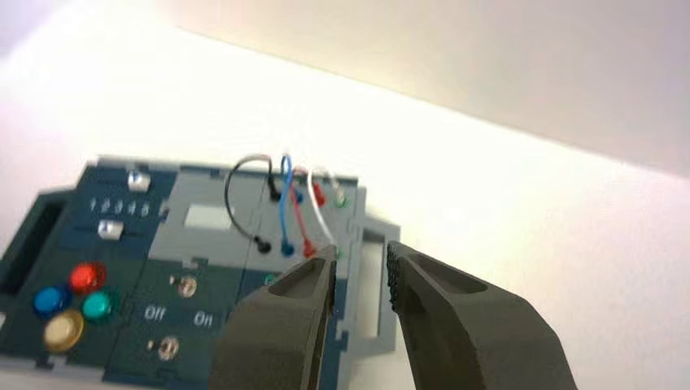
distance from camera to the spot at pixel (318,313)? Answer in centimetres. Number only. 8.1
closest to cam between the spot at pixel (399,153) and the spot at pixel (189,327)? spot at pixel (189,327)
Tell me how far into the scene the spot at pixel (136,67) sits, measured from the camera. Answer in centimetres. Number only. 56.7
Depth estimate for the spot at pixel (460,75), please. Answer in centimetres. Number only. 45.4
How far do you reckon the spot at pixel (62,140) is from the spot at pixel (189,327)? Answer in centimetres. Number only. 39.5
What is the depth value of the spot at pixel (62,140)? Answer in centimetres. Number only. 50.5
Depth to the spot at pixel (558,280), please. Answer in centimetres. Number only. 39.8
